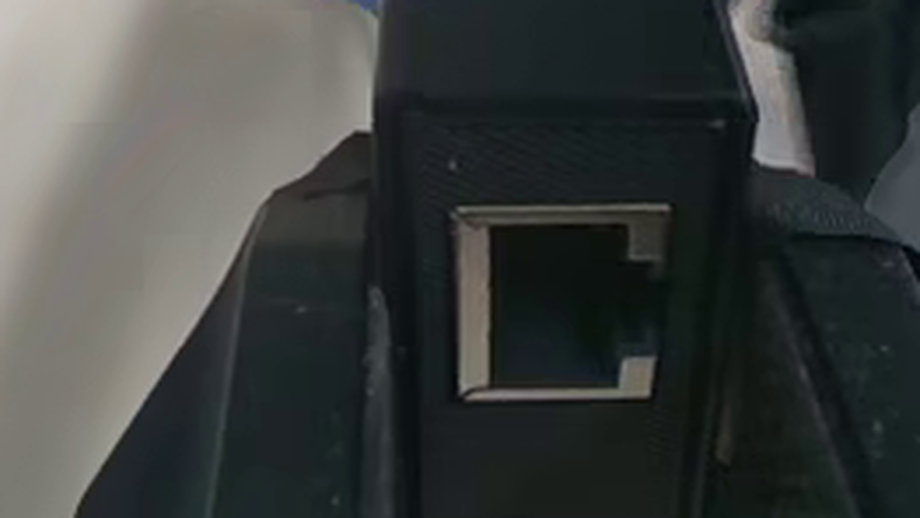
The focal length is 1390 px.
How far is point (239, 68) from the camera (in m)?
0.334
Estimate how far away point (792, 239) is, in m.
0.077
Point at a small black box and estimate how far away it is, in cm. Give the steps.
Pixel: (568, 117)
Endpoints: (379, 243), (736, 243)
Size in the image = 736 − 379 = 357 px
Real size ≈ 2.0 cm
Distance = focal length × real size / size in the image = 1390 × 2.0 / 357 = 7.8 cm
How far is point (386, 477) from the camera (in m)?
0.066
